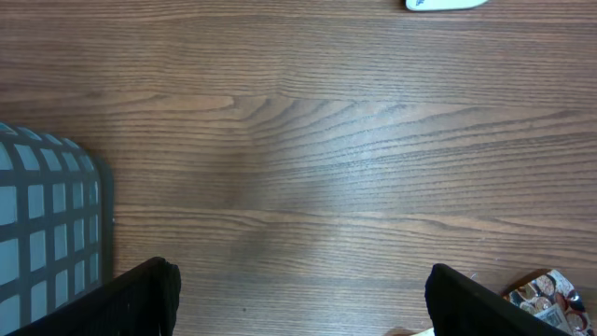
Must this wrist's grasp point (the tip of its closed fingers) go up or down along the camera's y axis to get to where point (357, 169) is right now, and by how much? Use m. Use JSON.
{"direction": "up", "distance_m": 0.033}

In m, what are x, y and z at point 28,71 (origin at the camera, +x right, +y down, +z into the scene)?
(-0.299, -0.107, 0.330)

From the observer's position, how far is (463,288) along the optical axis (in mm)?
76

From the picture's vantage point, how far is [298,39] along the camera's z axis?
328mm

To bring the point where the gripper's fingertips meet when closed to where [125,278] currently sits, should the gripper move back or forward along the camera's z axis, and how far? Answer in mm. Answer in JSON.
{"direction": "back", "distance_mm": 19}

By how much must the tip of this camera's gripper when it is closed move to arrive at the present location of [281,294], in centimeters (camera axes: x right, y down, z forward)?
(-1.9, 10.4, 23.6)

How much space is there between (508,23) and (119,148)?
0.446 meters

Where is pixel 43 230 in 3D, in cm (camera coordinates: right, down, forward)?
(-18.4, 4.4, 21.5)

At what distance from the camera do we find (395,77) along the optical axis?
1.075ft

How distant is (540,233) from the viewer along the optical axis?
329mm

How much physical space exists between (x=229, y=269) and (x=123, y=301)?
275 millimetres

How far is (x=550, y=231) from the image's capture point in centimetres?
32.9

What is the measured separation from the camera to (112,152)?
1.083ft

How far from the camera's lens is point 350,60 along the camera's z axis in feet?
1.076

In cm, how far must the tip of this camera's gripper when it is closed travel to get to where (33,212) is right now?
21.3

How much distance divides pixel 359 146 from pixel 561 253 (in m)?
0.251

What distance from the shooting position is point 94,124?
330mm

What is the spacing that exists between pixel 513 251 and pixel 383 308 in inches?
6.12

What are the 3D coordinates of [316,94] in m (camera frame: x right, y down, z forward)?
(0.018, -0.080, 0.329)

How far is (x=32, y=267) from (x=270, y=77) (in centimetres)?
25.7

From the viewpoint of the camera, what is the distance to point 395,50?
12.89 inches

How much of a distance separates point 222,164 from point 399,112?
7.90 inches
